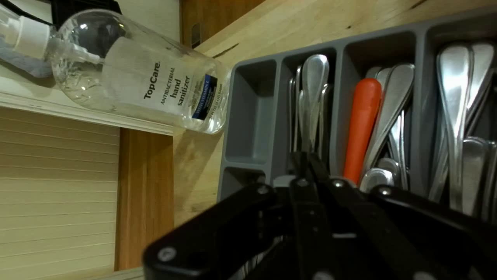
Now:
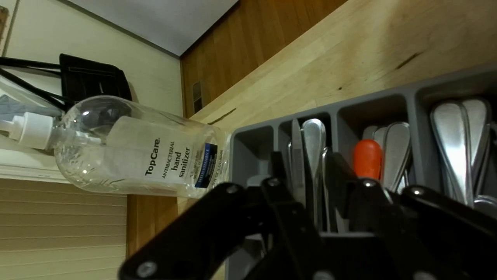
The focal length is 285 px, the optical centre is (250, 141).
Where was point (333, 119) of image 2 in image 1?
[339, 55]
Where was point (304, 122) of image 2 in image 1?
[308, 57]
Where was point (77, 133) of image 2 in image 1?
[75, 46]
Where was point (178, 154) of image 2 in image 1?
[177, 81]
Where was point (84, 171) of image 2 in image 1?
[83, 87]
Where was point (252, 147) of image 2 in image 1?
[253, 83]
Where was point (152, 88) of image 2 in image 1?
[149, 25]
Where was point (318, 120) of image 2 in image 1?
[323, 56]
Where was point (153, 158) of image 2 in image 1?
[152, 81]
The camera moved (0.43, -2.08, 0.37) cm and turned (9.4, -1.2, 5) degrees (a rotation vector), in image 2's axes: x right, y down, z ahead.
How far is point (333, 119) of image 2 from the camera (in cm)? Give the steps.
In image 1: (339, 55)
Lens distortion: small
Corrected for the turn = (339, 55) rotated by (-9.4, 1.2, -5) degrees = (337, 96)
Disparity in y = 96 - 119 = -23 px
Pixels from centre = 96 - 141 = -45 px
Depth = (focal length · move down - pixels from centre · move ahead) / disparity = (285 · (-2.08) - (-45) · 0.37) / (-23) = (-592.8 - (-16.65)) / (-23) = -576.15 / (-23) = 25.1 cm
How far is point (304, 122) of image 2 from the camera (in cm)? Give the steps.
In image 1: (308, 57)
Lens distortion: small
Corrected for the turn = (308, 57) rotated by (-9.4, 1.2, -5) degrees = (307, 101)
Disparity in y = 101 - 122 = -21 px
Pixels from centre = 101 - 141 = -40 px
Depth = (focal length · move down - pixels from centre · move ahead) / disparity = (285 · (-2.08) - (-40) · 0.37) / (-21) = (-592.8 - (-14.8)) / (-21) = -578 / (-21) = 27.5 cm
